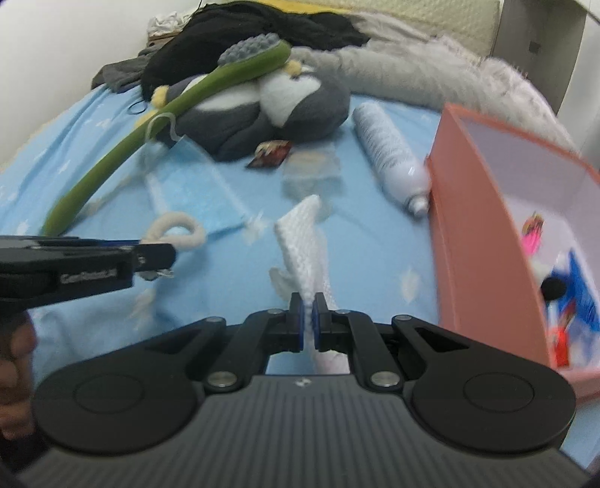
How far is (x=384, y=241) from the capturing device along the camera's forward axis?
29.1cm

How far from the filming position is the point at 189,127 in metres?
0.328

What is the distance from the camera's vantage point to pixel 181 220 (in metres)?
0.225

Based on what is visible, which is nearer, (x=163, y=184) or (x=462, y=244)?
(x=462, y=244)

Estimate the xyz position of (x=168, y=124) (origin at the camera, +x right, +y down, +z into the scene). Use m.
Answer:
(-0.180, -0.144, 0.317)

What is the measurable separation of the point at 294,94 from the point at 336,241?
0.706ft

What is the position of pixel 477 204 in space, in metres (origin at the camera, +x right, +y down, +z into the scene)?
(0.142, -0.023, 0.198)

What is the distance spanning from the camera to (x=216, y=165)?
0.367 metres

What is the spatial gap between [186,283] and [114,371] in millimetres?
201

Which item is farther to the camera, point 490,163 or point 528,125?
point 528,125

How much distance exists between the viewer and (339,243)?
0.288 metres

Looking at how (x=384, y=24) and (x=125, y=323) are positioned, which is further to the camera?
(x=384, y=24)

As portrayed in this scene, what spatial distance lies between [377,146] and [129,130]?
18.31 inches

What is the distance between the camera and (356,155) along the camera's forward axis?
401 mm

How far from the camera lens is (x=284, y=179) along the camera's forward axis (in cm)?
35.1

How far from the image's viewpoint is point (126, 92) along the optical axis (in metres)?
0.611

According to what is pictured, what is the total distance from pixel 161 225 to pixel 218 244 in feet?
0.249
